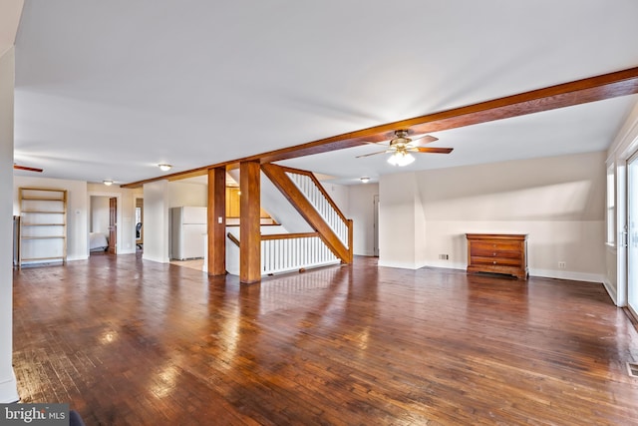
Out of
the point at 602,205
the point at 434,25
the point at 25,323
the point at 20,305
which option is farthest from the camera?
the point at 602,205

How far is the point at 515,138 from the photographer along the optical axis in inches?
175

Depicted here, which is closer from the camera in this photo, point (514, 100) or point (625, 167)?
point (514, 100)

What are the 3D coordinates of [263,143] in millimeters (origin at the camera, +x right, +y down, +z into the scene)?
(-832, -1049, 4680)

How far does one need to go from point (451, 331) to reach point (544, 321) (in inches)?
49.0

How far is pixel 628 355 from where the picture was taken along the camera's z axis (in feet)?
8.97

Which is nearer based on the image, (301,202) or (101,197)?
(301,202)

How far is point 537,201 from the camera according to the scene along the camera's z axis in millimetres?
6086

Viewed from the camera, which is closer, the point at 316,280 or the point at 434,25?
the point at 434,25

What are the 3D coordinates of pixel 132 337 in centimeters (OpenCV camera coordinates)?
(-190, 126, 316)

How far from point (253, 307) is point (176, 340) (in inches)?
48.6

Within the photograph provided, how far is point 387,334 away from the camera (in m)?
3.24

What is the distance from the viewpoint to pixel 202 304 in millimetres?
4348

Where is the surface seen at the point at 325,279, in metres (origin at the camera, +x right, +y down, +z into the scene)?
(0.13, 1.31, 6.11)

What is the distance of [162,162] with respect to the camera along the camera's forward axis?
6.21 meters

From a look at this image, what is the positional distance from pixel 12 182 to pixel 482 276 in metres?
7.02

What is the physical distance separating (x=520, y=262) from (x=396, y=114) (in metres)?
4.57

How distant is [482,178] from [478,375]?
200 inches

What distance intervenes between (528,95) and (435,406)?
106 inches

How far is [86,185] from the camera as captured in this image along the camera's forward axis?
930cm

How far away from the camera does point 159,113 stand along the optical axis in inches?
133

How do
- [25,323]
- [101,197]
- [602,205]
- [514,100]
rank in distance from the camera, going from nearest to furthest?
1. [514,100]
2. [25,323]
3. [602,205]
4. [101,197]

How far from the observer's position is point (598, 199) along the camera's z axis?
548cm
